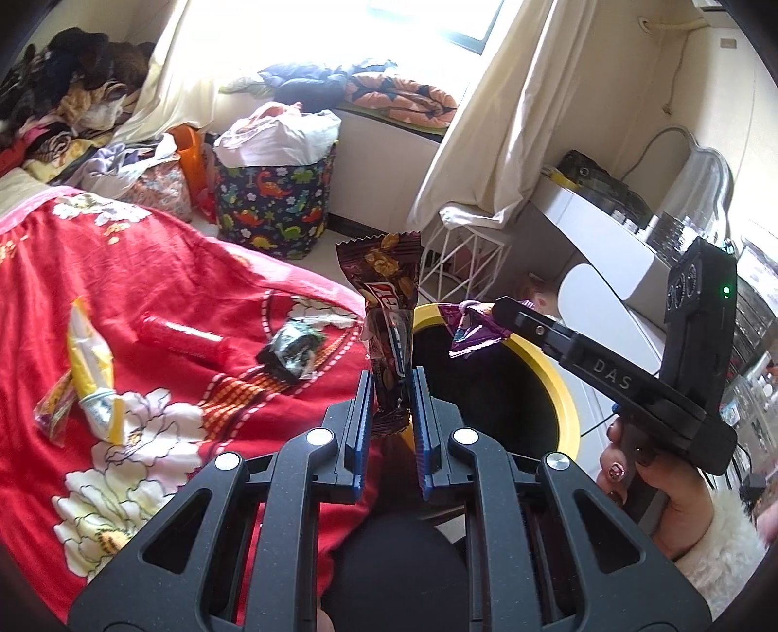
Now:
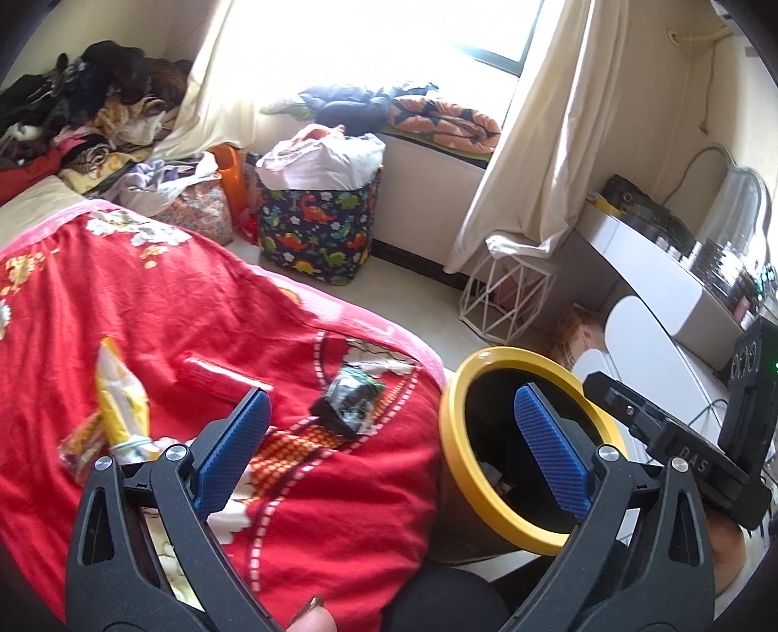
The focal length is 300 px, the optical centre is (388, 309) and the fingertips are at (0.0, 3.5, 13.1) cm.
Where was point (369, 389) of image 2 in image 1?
[311, 339]
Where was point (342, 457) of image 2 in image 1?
[285, 399]
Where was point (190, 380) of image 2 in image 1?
[150, 337]
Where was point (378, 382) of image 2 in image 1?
[320, 333]
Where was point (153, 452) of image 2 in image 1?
[115, 401]
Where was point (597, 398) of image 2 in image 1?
[508, 323]
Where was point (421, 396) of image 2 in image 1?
[361, 348]
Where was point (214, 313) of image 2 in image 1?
[171, 279]
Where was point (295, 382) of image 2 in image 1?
[244, 336]
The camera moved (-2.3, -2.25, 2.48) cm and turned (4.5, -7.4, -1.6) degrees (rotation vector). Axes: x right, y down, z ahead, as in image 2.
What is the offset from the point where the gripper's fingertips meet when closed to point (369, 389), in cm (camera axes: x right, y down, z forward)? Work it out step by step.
Same point in image 1: (311, 339)
Lens distortion: small
Corrected for the turn = (311, 339) rotated by (-4.5, 7.4, 1.6) degrees = (349, 360)
Disparity in y = 360 - 389 = -29 px
Pixels from centre = 360 - 309 = 51 px
Depth = (focal length · move down - pixels from centre · move ahead) / disparity = (300 · (-2.25) - 51 · 2.48) / (-29) = (-675 - 126.48) / (-29) = -801.48 / (-29) = 27.6 cm
Right of the camera = (x - centre x) · depth / focal length = (369 - 388) · 27.6 / 300 = -1.7 cm
Down from the camera = (y - centre y) · depth / focal length = (389 - 309) · 27.6 / 300 = 7.4 cm
Offset = (right, down, depth) - fingertips = (-1.7, 7.4, 27.6) - (0.0, 3.5, 13.1) = (-1.7, 3.9, 14.5) cm
Between the fingers? no
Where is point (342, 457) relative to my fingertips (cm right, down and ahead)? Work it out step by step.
Same point in image 1: (285, 399)
Lens distortion: too large to triangulate
Estimated depth ≈ 20.9 cm
Right of the camera ≈ -3.6 cm
Down from the camera ≈ 11.4 cm
Offset = (right, down, depth) - fingertips = (-3.6, 11.4, 20.9) - (0.0, 3.5, 13.1) = (-3.6, 7.9, 7.8) cm
Between the fingers? no
